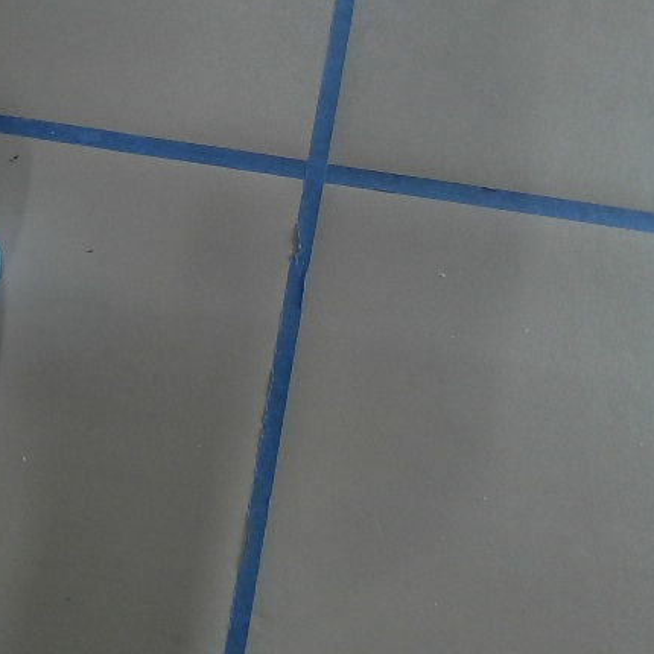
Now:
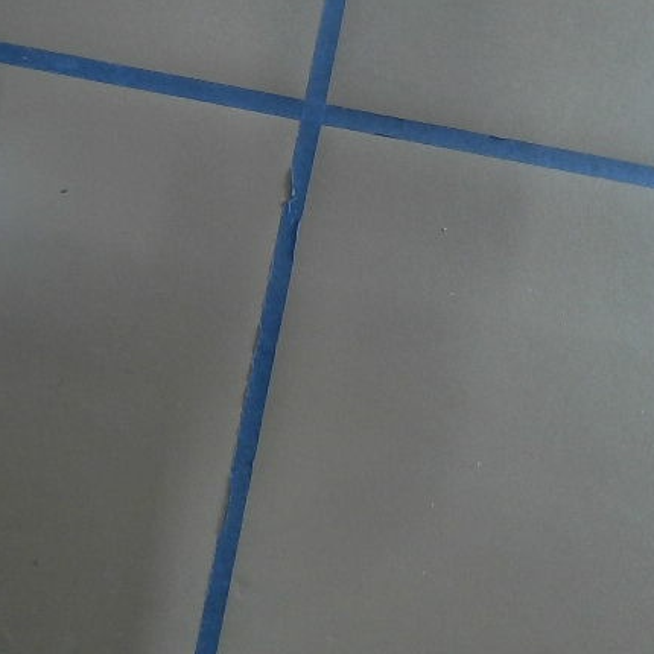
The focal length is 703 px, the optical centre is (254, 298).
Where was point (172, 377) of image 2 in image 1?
[192, 421]
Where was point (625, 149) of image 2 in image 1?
[612, 195]
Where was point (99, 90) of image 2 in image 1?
[120, 159]
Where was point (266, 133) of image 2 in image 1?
[273, 192]
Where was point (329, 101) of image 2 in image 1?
[330, 160]
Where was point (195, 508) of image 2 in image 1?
[216, 545]
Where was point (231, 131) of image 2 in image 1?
[241, 192]
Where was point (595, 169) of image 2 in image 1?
[584, 215]
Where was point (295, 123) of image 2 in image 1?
[300, 182]
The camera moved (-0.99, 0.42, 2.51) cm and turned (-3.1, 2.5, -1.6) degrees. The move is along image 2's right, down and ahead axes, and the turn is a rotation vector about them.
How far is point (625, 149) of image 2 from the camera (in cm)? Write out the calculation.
In image 1: (612, 195)
Lens distortion: small
Corrected for the turn = (612, 195) rotated by (3.1, -2.5, 1.6) degrees = (580, 168)
Disparity in x = 580 - 625 = -45 px
Pixels from centre = 580 - 254 = 326 px
Depth = (focal length × move right - pixels from centre × move ahead) / disparity = (703 × (-0.99) - 326 × 2.51) / (-45) = (-695.97 - 818.26) / (-45) = -1514.23 / (-45) = 33.6 cm
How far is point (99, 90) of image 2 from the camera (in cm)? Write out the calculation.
In image 1: (120, 159)
Lens distortion: small
Corrected for the turn = (120, 159) rotated by (3.1, -2.5, 1.6) degrees = (91, 113)
Disparity in y = 113 - 90 = 23 px
Pixels from centre = 113 - 298 = -185 px
Depth = (focal length × move down - pixels from centre × move ahead) / disparity = (703 × 0.42 - (-185) × 2.51) / 23 = (295.26 - (-464.35)) / 23 = 759.61 / 23 = 33.0 cm
